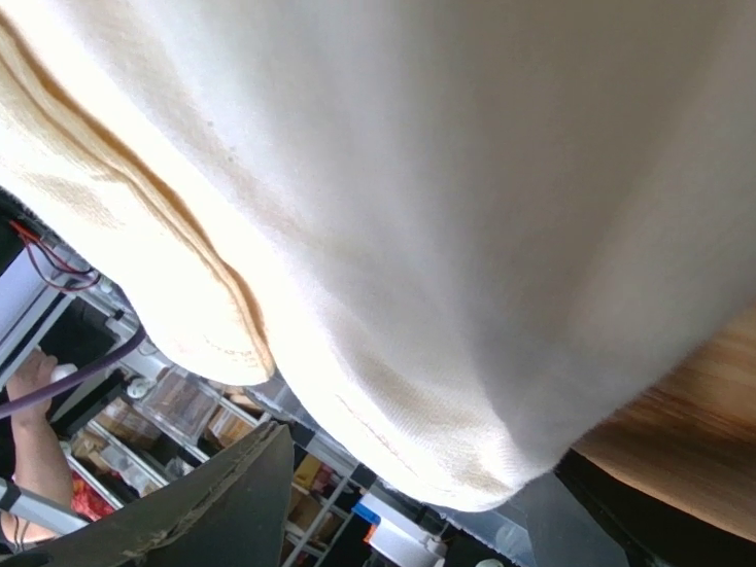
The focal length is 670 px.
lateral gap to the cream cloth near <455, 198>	right by 0.5 centimeters
